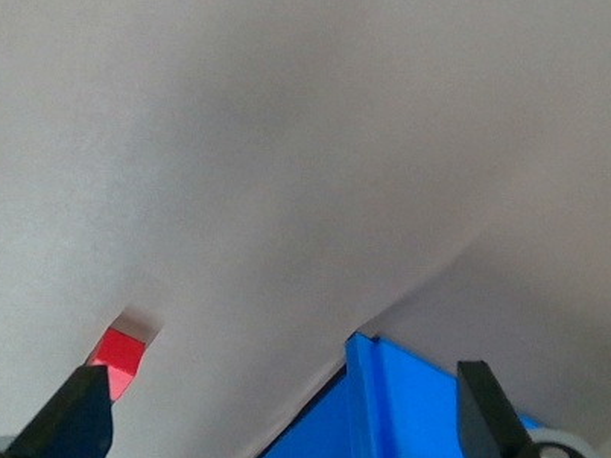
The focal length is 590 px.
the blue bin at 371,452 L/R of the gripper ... right
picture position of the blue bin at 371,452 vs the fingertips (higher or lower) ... lower
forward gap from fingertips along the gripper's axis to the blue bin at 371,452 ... 0.210 m
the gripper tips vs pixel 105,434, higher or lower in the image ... higher
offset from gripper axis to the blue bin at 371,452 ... right by 0.046 m, then down by 0.163 m
